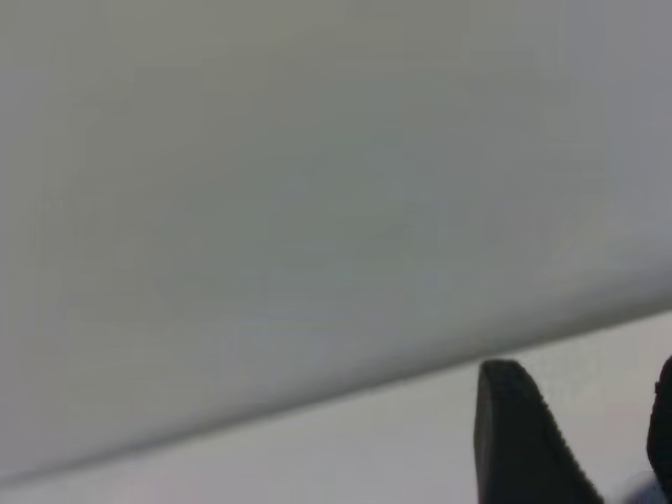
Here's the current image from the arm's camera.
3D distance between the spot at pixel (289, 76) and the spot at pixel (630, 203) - 0.36 m
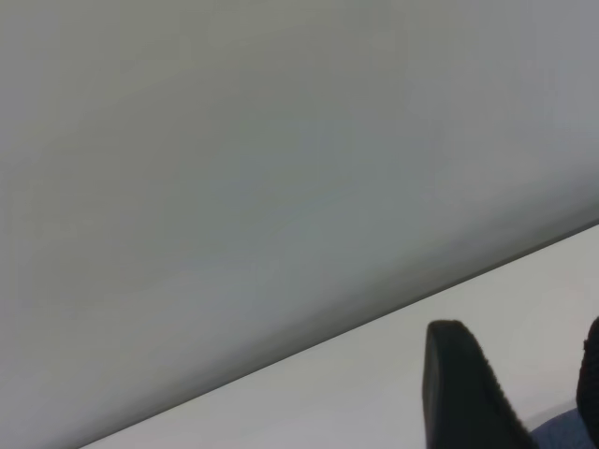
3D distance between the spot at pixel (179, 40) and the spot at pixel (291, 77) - 0.09 m
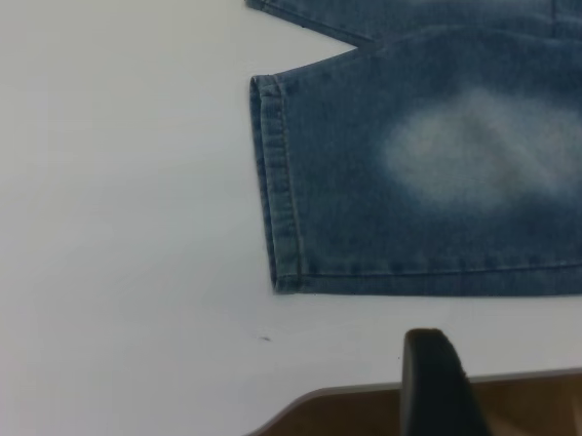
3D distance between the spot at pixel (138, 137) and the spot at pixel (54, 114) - 0.07 m
